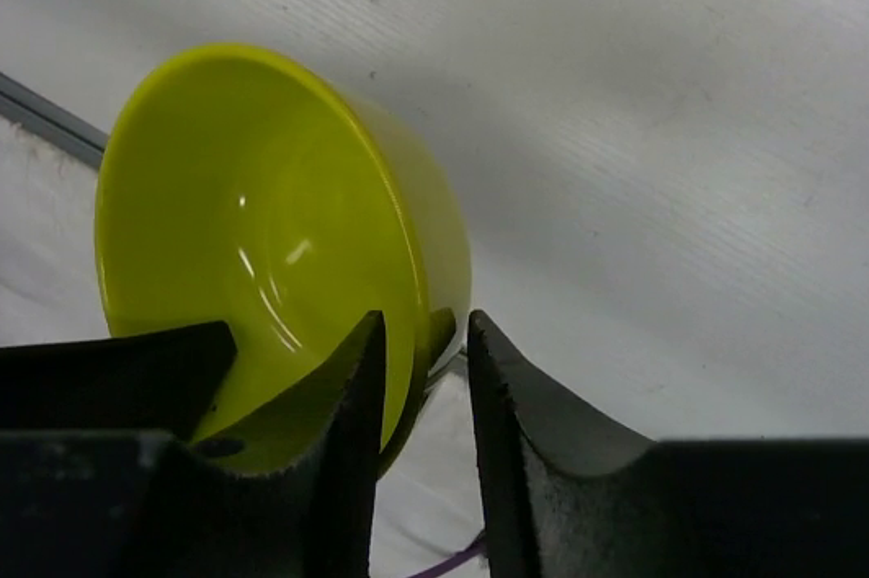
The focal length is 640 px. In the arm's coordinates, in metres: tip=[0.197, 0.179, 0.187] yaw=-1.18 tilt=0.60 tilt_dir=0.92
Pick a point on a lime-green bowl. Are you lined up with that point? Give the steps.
Lime-green bowl: at (270, 206)
Going straight down, the gripper lands at: (552, 138)
Offset right in the picture ≈ -0.058 m
Offset up in the picture ≈ 0.009 m, ignoring height (the point only appears below the landing spot because of the viewpoint)
Picture right, in the arm's axes = (cos(yaw), sin(yaw)) = (cos(-1.18), sin(-1.18)) = (0.381, -0.925)
Picture up, in the arm's axes = (-sin(yaw), cos(yaw)) = (0.925, 0.381)
Move = offset right × picture right + offset up × picture up = -0.058 × (0.381, -0.925) + 0.009 × (0.925, 0.381) = (-0.014, 0.057) m
Target = tip + move = (0.197, 0.179) + (-0.014, 0.057) = (0.183, 0.236) m
Distance to move = √((-0.014)² + 0.057²) = 0.059 m
Lined up (within 0.02 m)? 0.059 ≥ 0.02, so no
